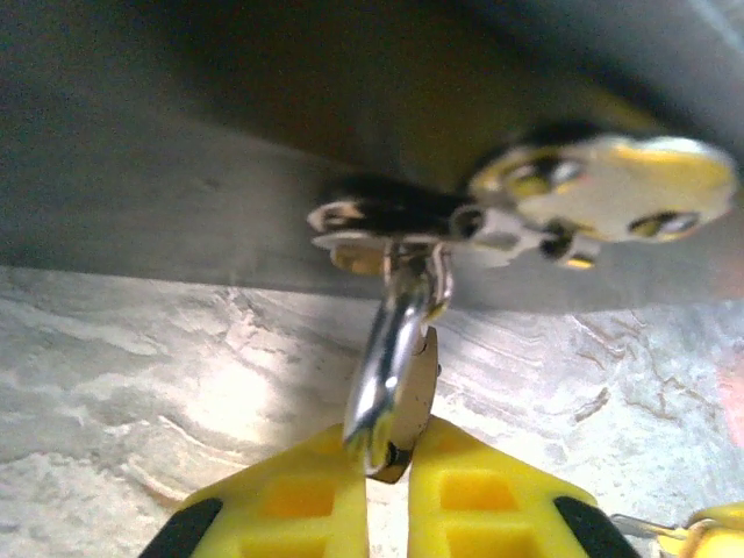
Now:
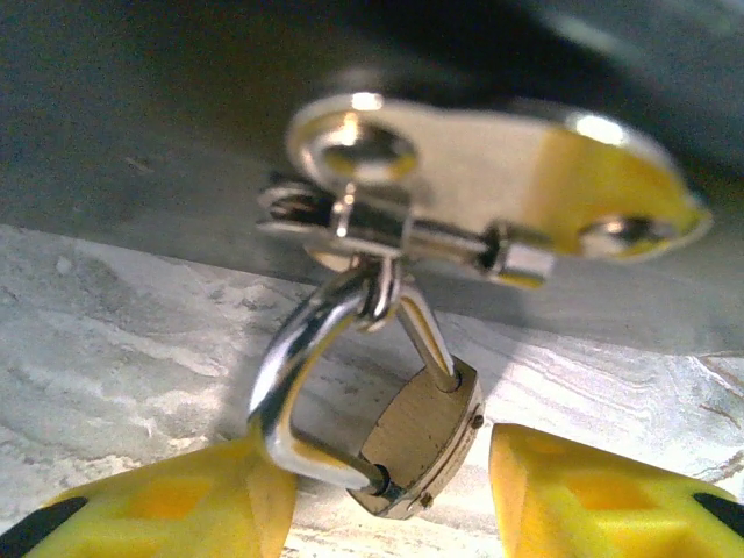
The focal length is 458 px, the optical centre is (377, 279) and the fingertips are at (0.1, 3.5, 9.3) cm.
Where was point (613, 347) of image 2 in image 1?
[514, 308]
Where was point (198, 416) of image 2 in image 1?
[137, 399]
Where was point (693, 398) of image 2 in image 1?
[571, 347]
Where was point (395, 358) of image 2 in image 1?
[332, 326]
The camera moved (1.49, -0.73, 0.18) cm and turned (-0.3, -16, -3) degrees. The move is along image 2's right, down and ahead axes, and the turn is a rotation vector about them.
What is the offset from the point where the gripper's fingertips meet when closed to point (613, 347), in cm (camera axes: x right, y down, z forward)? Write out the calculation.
Match in image 1: (514, 308)
Lens distortion: small
Corrected for the turn = (514, 308) rotated by (0.3, 16, 3) degrees = (668, 321)
Disparity in x = 668 - 613 = 55 px
Pixels from centre = 668 - 377 = 291 px
Depth = (focal length * move right - pixels from centre * move ahead) / disparity = (458 * 1.49 - 291 * 0.18) / 55 = (682.42 - 52.38) / 55 = 630.04 / 55 = 11.5 cm
Right of the camera = (x - centre x) * depth / focal length = (613 - 377) * 11.5 / 458 = 5.9 cm
Down from the camera = (y - centre y) * depth / focal length = (347 - 279) * 11.5 / 458 = 1.7 cm
From the fingertips = (right, down, depth) - fingertips = (5.9, 1.7, 11.5) - (0.1, 3.5, 9.3) = (5.8, -1.8, 2.2) cm
If I closed now, would that point be between the fingertips? no
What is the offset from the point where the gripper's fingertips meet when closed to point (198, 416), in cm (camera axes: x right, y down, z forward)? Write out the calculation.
Match in image 1: (137, 399)
Lens distortion: small
Corrected for the turn = (137, 399) rotated by (0.3, 16, 3) degrees = (278, 377)
Disparity in x = 278 - 198 = 80 px
Pixels from centre = 278 - 377 = -99 px
Depth = (focal length * move right - pixels from centre * move ahead) / disparity = (458 * 1.49 - (-99) * 0.18) / 80 = (682.42 - (-17.82)) / 80 = 700.24 / 80 = 8.8 cm
Right of the camera = (x - centre x) * depth / focal length = (198 - 377) * 8.8 / 458 = -3.4 cm
Down from the camera = (y - centre y) * depth / focal length = (416 - 279) * 8.8 / 458 = 2.6 cm
From the fingertips = (right, down, depth) - fingertips = (-3.4, 2.6, 8.8) - (0.1, 3.5, 9.3) = (-3.5, -0.9, -0.5) cm
If I closed now, would that point be between the fingertips? maybe
